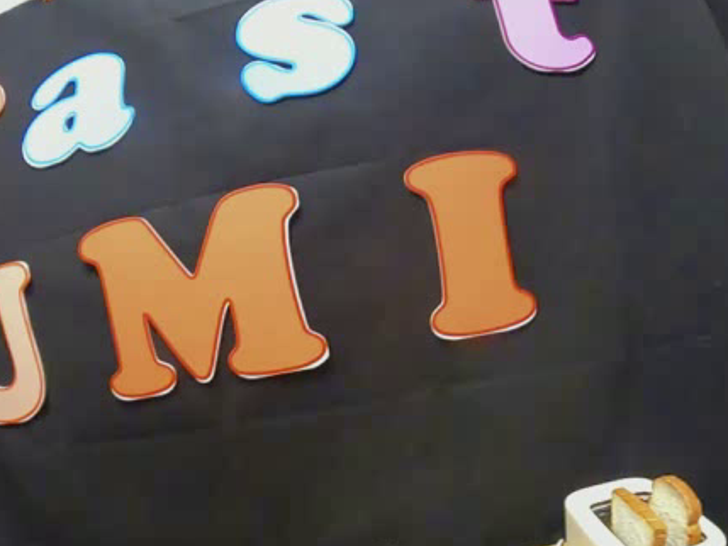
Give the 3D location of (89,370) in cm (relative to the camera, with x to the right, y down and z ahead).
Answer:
(-46.4, 16.3, 81.6)

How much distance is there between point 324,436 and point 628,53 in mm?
930

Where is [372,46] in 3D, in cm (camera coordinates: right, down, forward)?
(0.3, -43.2, 84.1)

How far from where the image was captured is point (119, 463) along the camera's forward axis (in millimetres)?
815

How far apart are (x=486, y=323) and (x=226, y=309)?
39.8cm

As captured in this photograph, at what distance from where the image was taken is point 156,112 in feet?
2.75

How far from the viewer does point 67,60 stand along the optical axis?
855 millimetres

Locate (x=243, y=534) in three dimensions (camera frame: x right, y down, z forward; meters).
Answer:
(-0.218, 0.490, 0.807)

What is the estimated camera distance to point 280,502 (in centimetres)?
80.8

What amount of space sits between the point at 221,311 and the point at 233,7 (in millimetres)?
610

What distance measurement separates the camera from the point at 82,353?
32.14 inches

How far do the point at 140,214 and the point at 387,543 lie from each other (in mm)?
734

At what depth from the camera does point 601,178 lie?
82.8 centimetres

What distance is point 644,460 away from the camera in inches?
31.22

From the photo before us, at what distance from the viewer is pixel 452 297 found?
0.82 metres

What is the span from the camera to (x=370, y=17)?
2.778 ft

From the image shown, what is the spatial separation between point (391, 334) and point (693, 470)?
0.61 m

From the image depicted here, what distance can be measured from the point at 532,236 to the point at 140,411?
2.307ft
